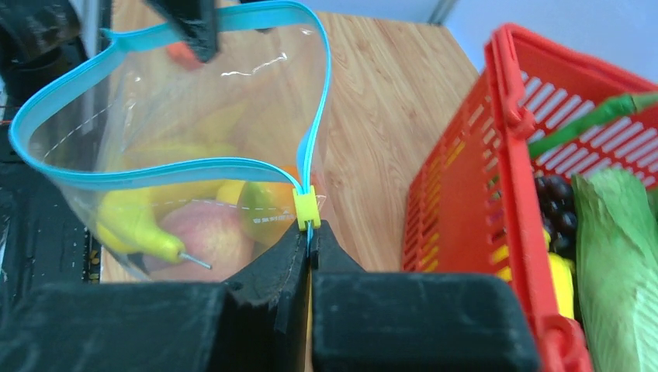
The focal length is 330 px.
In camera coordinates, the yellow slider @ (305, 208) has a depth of 0.120 metres.
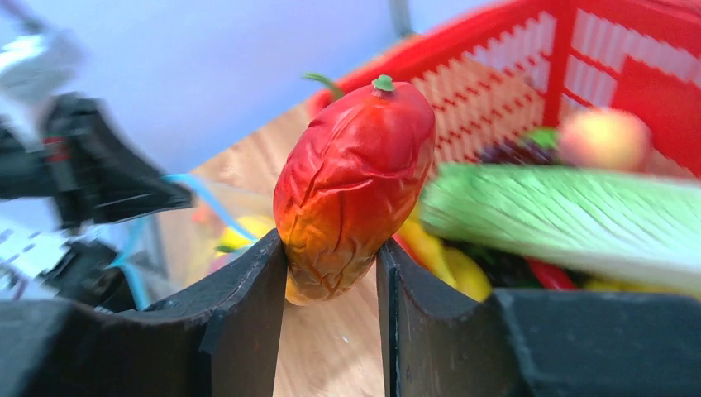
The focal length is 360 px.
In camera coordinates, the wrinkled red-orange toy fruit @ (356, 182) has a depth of 0.103 metres.
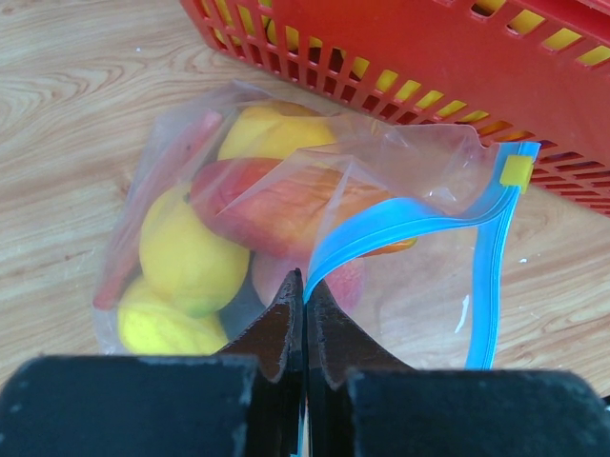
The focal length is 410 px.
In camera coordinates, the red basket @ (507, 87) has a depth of 0.198 metres.
